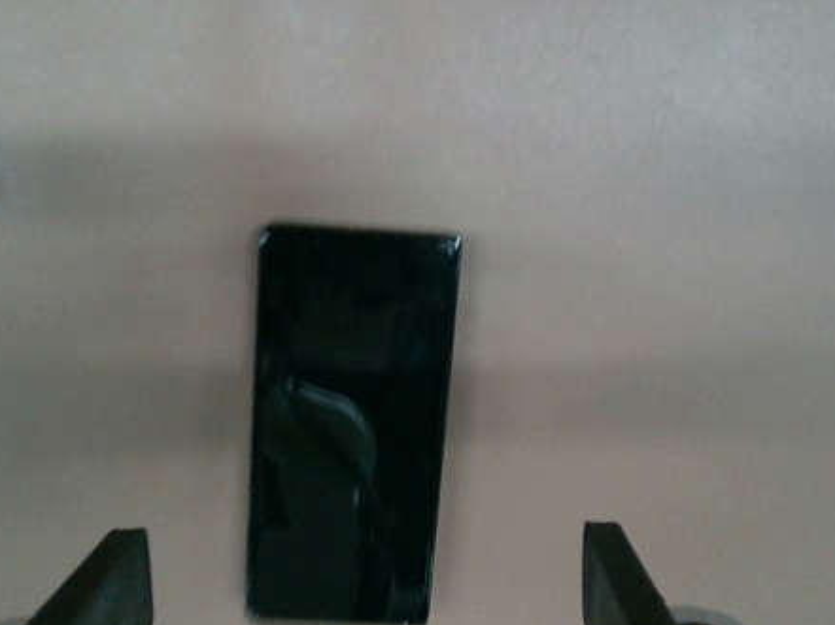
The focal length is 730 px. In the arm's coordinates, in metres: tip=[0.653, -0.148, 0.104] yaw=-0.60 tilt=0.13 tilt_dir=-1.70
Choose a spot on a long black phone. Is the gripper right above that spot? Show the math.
Long black phone: at (352, 423)
Where the gripper would land: (369, 374)
Gap right in the image: about -0.008 m
Gap up in the image: about -0.019 m
Image right, in the arm's axes = (cos(yaw), sin(yaw)) = (cos(-0.60), sin(-0.60)) = (0.825, -0.565)
Image up, in the arm's axes = (-sin(yaw), cos(yaw)) = (0.565, 0.825)
Move = gap right * image right + gap up * image up = -0.008 * (0.825, -0.565) + (-0.019) * (0.565, 0.825) = (-0.017, -0.011) m
New position = tip + move = (0.653, -0.148) + (-0.017, -0.011) = (0.636, -0.159) m
Distance to move = sqrt((-0.017)^2 + (-0.011)^2) = 0.02025 m
Lined up (within 0.02 m)? 0.02025 >= 0.02, so no
